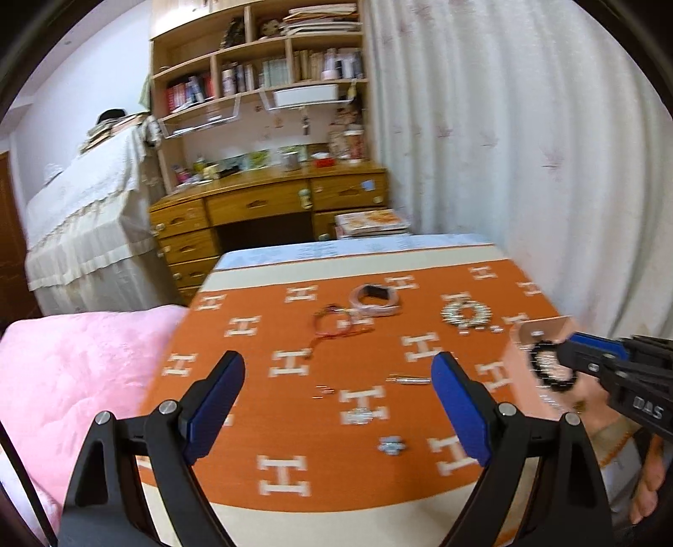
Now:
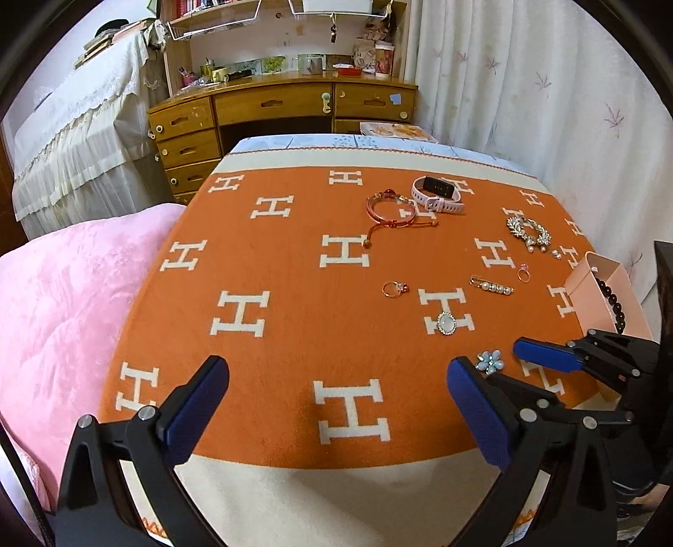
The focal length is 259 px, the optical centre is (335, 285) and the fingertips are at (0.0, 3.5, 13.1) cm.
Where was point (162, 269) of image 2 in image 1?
[164, 374]
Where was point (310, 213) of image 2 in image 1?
[269, 331]
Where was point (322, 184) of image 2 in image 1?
[282, 301]
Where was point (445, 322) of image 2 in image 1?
[360, 415]
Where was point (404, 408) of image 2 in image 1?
[320, 475]
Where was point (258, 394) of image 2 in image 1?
[223, 461]
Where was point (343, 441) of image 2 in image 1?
[275, 494]
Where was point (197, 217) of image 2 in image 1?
[188, 333]
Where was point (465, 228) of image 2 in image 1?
[398, 327]
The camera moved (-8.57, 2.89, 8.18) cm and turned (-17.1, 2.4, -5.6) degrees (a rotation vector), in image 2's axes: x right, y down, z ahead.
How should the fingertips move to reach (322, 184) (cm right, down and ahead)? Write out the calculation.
Match in image 1: (282, 301)
Lens distortion: small
With the camera's turn undone = (282, 301) rotated by (17.1, -2.4, 5.6) degrees = (271, 216)
Parallax in x = 271 - 322 = -51 px
Pixels from centre = 271 - 335 = -64 px
Depth = (focal length · move right - pixels from centre · move ahead) / parallax = (259 · (-8.57) - (-64) · 8.18) / (-51) = (-2219.63 - (-523.52)) / (-51) = -1696.11 / (-51) = 33.3 cm
Right of the camera ≈ -1.7 cm
Down from the camera ≈ -13.8 cm
Offset = (right, down, depth) - fingertips = (-1.7, -13.8, 33.3) - (0.0, 3.5, 13.1) = (-1.7, -17.3, 20.2) cm
Between the fingers? no
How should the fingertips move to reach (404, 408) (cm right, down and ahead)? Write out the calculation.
Match in image 1: (320, 475)
Lens distortion: too large to triangulate
Depth ≈ 15.8 cm
Right of the camera ≈ 4.7 cm
Down from the camera ≈ 8.4 cm
Offset = (right, down, depth) - fingertips = (4.7, 8.4, 15.8) - (0.0, 3.5, 13.1) = (4.7, 4.9, 2.7) cm
Between the fingers? no
